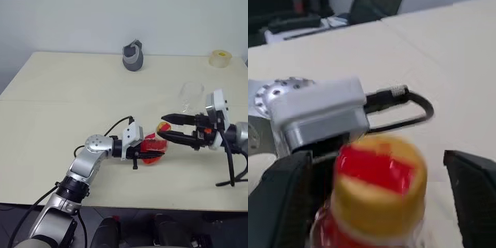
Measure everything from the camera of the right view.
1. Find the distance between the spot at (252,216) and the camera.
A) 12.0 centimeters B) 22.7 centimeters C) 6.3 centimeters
C)
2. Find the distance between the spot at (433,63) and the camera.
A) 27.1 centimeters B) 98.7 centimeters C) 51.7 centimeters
C)
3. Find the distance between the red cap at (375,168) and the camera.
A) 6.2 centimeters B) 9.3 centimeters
B)
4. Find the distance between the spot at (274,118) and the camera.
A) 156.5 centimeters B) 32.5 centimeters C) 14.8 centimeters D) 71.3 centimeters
C)
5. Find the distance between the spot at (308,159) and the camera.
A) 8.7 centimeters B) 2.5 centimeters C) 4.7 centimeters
A)
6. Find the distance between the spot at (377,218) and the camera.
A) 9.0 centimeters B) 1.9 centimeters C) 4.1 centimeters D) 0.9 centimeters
A)
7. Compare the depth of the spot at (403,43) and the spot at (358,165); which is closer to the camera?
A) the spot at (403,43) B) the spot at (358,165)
B)
